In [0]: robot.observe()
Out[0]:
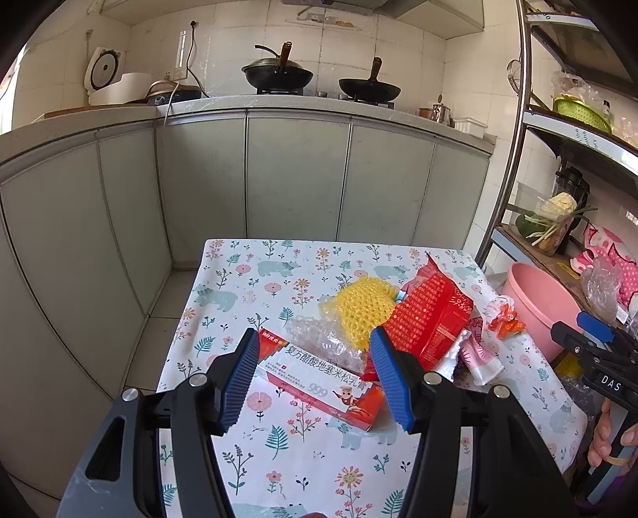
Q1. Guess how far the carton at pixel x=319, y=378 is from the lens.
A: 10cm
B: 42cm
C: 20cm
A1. C

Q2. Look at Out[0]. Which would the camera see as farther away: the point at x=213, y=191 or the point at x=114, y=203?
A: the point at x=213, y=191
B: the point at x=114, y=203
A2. A

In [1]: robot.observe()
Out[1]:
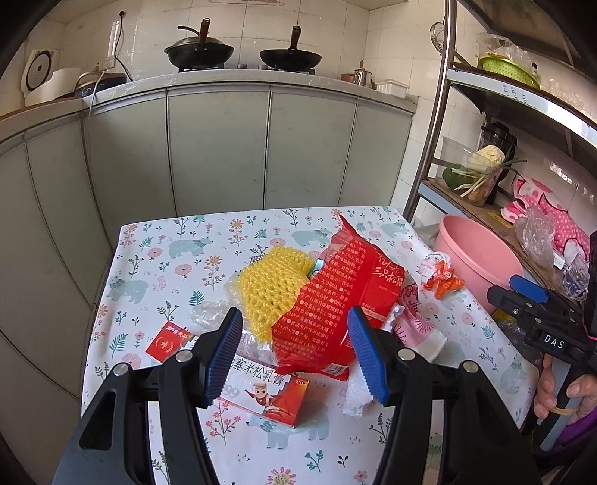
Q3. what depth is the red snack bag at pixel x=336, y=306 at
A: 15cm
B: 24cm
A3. A

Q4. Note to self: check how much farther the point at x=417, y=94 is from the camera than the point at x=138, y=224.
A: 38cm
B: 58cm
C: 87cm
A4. B

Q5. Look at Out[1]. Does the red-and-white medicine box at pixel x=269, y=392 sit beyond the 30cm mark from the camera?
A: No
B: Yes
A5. A

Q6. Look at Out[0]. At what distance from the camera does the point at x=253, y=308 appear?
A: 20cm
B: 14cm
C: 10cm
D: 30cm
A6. D

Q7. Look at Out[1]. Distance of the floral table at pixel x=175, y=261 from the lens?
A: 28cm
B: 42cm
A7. A

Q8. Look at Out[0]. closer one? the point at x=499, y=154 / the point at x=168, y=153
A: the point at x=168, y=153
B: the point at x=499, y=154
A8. A

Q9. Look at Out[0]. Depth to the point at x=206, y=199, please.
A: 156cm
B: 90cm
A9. B

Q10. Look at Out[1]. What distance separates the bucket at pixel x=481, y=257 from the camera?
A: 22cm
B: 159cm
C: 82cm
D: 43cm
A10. D

